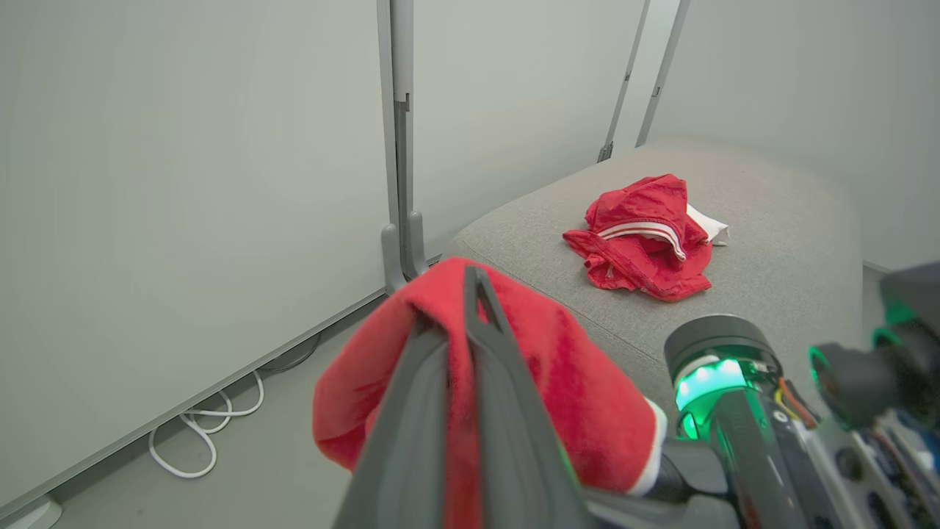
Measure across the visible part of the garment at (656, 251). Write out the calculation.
Actual size ~ 17.3 cm
Opposite edges: (602, 195), (696, 292)
Size in the image = sqrt((696 - 602)**2 + (292 - 195)**2) = 135 px
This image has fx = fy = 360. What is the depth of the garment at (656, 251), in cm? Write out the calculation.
Depth = focal length * actual size / size in the image = 360 * 17.3 / 135 = 46.1 cm
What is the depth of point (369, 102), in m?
0.618
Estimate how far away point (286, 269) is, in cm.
63.2
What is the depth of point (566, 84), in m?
1.067
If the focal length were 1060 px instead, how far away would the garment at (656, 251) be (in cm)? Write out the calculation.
Depth = focal length * actual size / size in the image = 1060 * 17.3 / 135 = 135.8 cm
